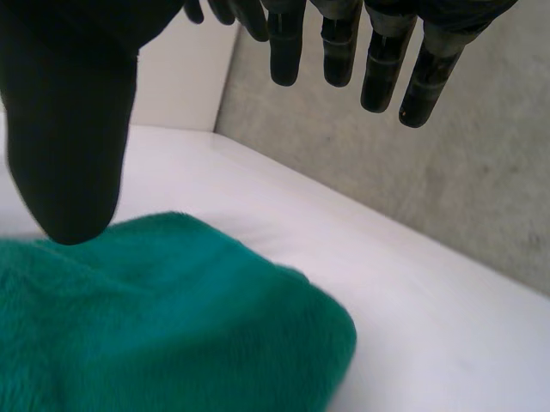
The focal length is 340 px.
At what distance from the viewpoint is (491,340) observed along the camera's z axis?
0.360 metres

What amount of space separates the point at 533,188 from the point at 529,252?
0.341ft

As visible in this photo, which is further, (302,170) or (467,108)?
(302,170)

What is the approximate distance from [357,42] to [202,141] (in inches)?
16.05

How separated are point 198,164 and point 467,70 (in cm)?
49.9

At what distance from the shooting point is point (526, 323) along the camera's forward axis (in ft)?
1.391

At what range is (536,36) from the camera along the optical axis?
0.513 metres

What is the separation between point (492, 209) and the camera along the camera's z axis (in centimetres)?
56.7

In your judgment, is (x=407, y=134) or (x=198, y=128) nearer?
(x=407, y=134)

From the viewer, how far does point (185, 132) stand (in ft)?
2.802

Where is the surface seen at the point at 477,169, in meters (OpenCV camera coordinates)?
(0.353, -0.058, 0.577)

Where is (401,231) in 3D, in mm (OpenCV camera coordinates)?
(239, 52, 623)

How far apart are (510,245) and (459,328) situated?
0.281 meters

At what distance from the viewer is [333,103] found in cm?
73.8

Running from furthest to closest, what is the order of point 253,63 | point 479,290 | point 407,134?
point 253,63 > point 407,134 > point 479,290

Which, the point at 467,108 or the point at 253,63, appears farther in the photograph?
the point at 253,63

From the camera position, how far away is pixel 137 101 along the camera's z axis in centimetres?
76.3

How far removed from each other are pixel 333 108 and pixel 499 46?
1.013ft

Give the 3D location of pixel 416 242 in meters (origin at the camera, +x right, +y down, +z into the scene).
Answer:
(0.252, 0.069, 0.590)

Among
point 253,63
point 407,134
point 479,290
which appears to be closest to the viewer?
point 479,290

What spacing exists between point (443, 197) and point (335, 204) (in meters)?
0.194

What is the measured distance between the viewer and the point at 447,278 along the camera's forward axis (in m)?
0.485

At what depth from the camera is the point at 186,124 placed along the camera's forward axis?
0.886 m
